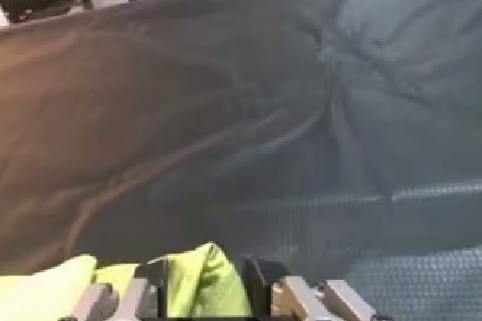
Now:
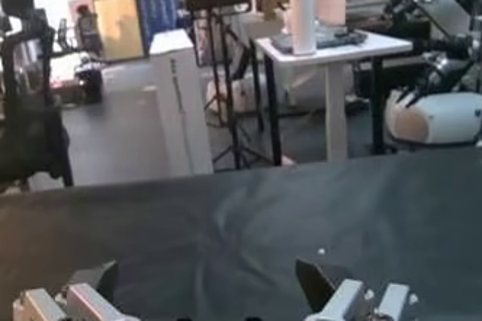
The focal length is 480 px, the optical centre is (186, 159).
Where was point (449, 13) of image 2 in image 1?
out of view
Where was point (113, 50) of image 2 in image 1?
out of view
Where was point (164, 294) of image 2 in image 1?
[289, 129]
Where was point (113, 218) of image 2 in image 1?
[205, 33]
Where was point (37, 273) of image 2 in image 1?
[123, 108]
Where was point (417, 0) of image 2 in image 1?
out of view
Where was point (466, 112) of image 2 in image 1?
out of view
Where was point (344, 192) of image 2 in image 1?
out of view
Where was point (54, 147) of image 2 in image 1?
out of view
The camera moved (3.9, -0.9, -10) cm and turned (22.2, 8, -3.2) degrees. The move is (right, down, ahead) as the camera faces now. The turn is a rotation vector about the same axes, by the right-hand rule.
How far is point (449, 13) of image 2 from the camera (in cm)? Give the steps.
Same point in image 1: out of view, so can't triangulate
Depth ~ 241.8 cm
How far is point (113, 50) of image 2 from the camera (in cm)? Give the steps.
Same point in image 1: out of view, so can't triangulate
Depth ~ 809.7 cm
